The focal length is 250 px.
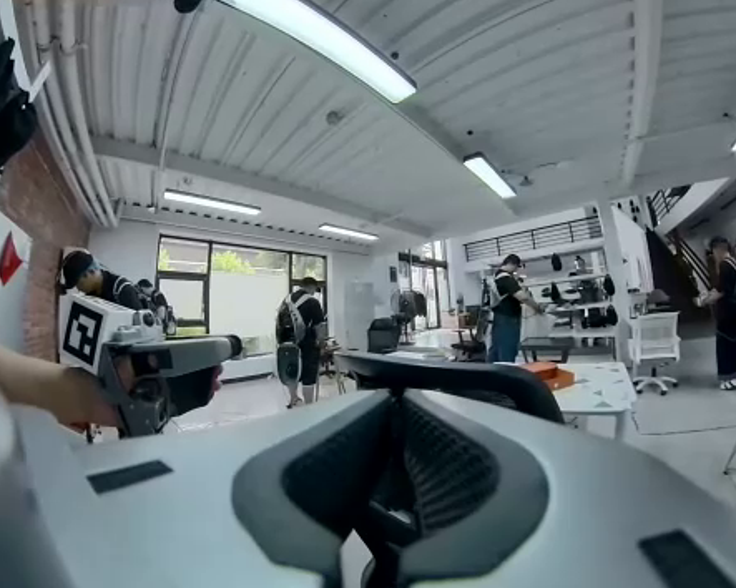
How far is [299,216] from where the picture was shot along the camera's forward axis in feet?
14.316

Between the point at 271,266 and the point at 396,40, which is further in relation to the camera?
the point at 271,266

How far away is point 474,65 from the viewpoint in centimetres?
128.3

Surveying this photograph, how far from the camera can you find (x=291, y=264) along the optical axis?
5.471 meters

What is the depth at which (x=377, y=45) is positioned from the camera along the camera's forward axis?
46.91 inches

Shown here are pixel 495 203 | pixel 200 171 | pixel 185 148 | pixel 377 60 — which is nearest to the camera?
pixel 377 60

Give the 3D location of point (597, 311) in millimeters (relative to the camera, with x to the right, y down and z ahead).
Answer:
(3794, 376, 3191)

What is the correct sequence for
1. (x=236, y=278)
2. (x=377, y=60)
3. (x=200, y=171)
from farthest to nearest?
1. (x=236, y=278)
2. (x=200, y=171)
3. (x=377, y=60)

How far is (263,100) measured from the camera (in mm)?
1654

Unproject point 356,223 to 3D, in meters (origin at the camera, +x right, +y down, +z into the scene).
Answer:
(-0.241, -1.373, 4.756)

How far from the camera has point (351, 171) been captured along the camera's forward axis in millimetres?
2912

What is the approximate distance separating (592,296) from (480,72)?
366.4 cm

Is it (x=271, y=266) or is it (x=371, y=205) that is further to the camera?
(x=271, y=266)

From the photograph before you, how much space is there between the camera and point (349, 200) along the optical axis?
12.354ft

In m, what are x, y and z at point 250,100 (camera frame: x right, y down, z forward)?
(-1.012, -1.546, 1.631)

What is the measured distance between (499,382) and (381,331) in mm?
3126

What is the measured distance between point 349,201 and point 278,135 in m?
1.810

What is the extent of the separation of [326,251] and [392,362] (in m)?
5.663

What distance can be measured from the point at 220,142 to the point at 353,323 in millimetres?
4272

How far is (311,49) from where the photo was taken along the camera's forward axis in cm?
104.7

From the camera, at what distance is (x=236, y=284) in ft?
15.738

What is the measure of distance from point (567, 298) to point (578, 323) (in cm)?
111.9

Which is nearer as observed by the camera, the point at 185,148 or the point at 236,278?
the point at 185,148
